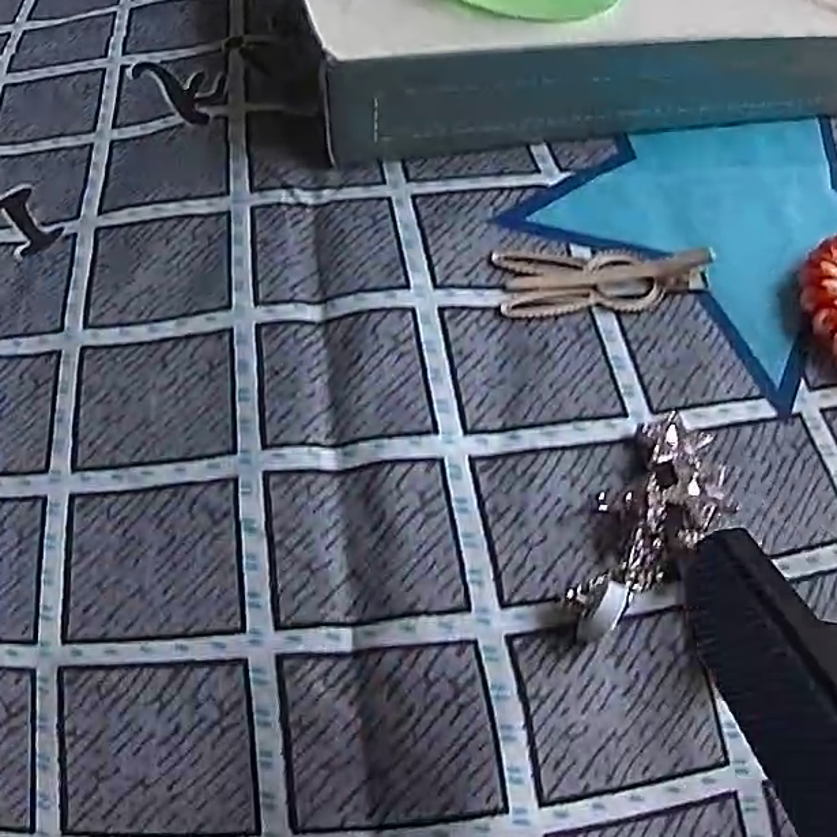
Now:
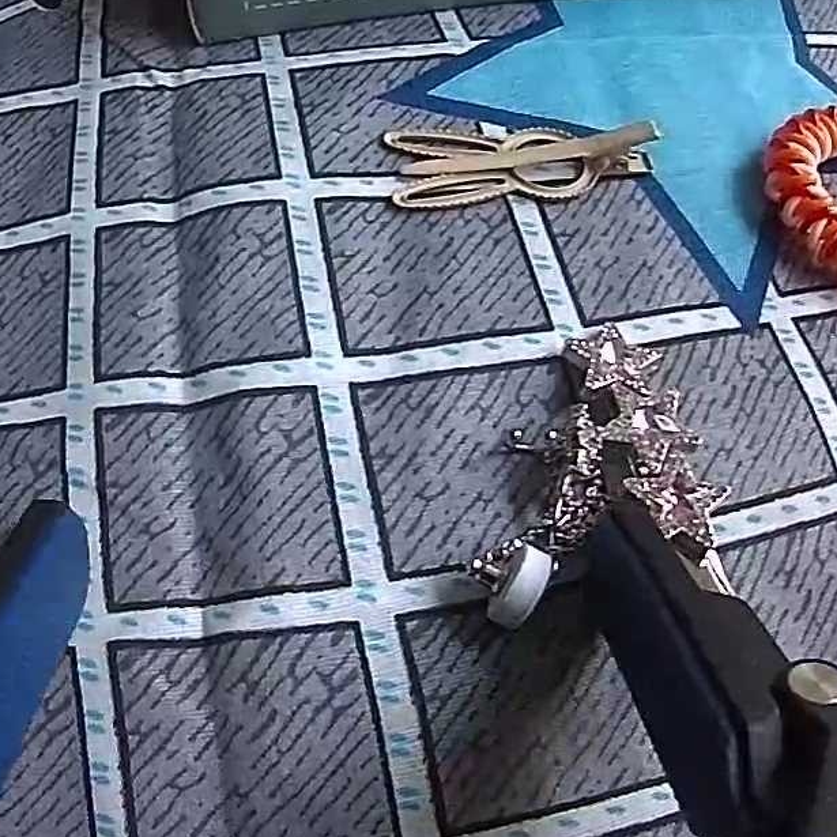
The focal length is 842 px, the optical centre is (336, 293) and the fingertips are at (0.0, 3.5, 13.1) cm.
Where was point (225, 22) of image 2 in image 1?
[355, 150]
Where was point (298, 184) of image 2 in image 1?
[423, 294]
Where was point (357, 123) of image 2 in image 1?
[469, 243]
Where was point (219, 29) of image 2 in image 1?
[350, 154]
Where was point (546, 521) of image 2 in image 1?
[622, 565]
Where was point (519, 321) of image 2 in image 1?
[600, 410]
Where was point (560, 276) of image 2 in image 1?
[633, 374]
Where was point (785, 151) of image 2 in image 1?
[818, 270]
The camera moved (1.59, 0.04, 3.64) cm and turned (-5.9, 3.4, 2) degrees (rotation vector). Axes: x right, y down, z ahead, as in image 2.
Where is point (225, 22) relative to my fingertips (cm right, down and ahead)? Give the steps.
Same point in image 1: (355, 150)
Lens distortion: too large to triangulate
Depth by eye ≈ 18.5 cm
Right of the camera ≈ -2.5 cm
Down from the camera ≈ -6.2 cm
From the fingertips = (right, down, depth) - fingertips = (-2.5, -6.2, 18.5) - (0.0, 3.5, 13.1) = (-2.5, -9.7, 5.4) cm
Would the fingertips close on that exact spot? no
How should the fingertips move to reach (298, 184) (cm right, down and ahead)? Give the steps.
Same point in image 1: (423, 294)
Lens distortion: small
Corrected for the turn = (423, 294) rotated by (5.9, -3.4, -2) degrees = (372, 205)
Parallax in x = 372 - 298 = 74 px
Pixels from centre = 372 - 336 = 36 px
Depth = (focal length * move right - pixels from centre * move ahead) / parallax = (842 * 1.59 - 36 * 3.64) / 74 = (1338.78 - 131.04) / 74 = 1207.74 / 74 = 16.3 cm
Right of the camera = (x - centre x) * depth / focal length = (298 - 336) * 16.3 / 842 = -0.7 cm
Down from the camera = (y - centre y) * depth / focal length = (184 - 293) * 16.3 / 842 = -2.1 cm
From the fingertips = (right, down, depth) - fingertips = (-0.7, -2.1, 16.3) - (0.0, 3.5, 13.1) = (-0.7, -5.6, 3.2) cm
Would the fingertips close on that exact spot? no
